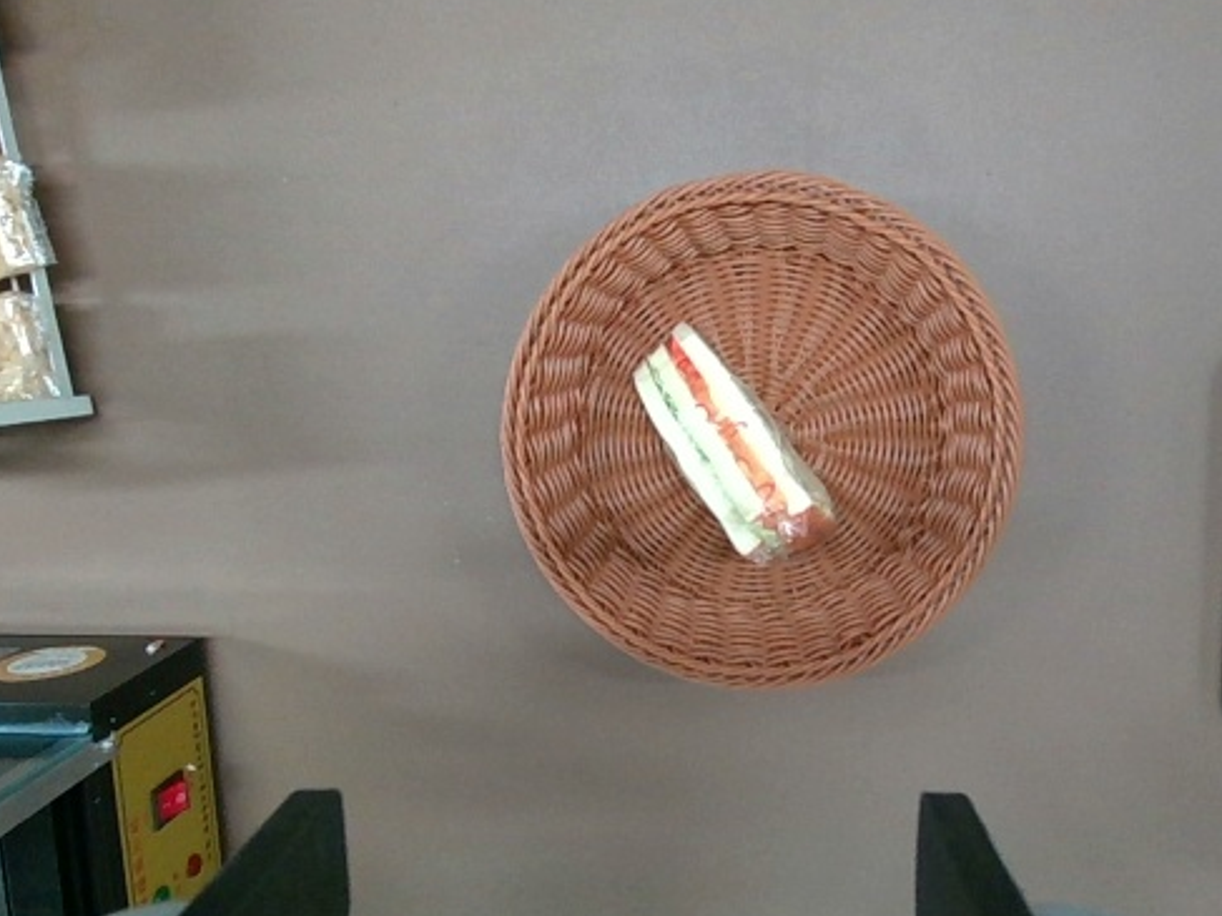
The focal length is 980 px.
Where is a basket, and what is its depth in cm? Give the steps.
Location: (904, 530)
Endpoints: (579, 614), (944, 248)
Span in pixels = sqrt((944 - 579)^2 + (614 - 248)^2) = 517 px
Real span: about 29.2 cm
Depth = focal length * real span / span in pixels = 980 * 29.2 / 517 = 55.4 cm
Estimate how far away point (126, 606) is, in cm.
63.7
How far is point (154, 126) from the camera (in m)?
0.584
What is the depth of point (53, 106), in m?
0.583
